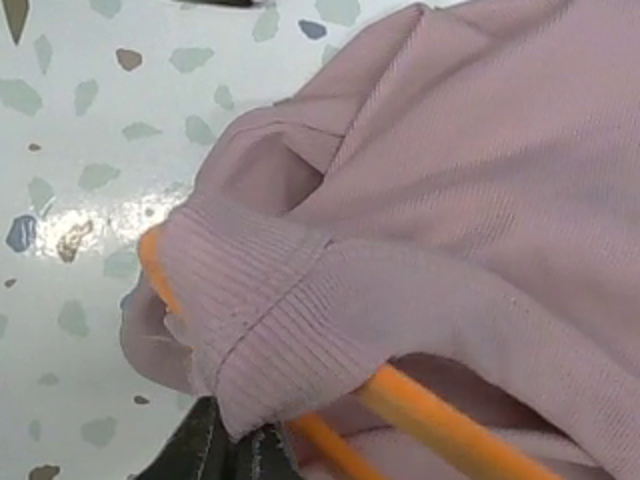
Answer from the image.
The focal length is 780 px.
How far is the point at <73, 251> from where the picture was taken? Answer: 12.1 inches.
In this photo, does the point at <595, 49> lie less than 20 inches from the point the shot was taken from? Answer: Yes.
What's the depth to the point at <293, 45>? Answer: 12.0 inches.
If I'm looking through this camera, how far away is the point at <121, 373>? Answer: 11.9 inches.
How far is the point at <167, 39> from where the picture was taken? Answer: 12.1 inches.
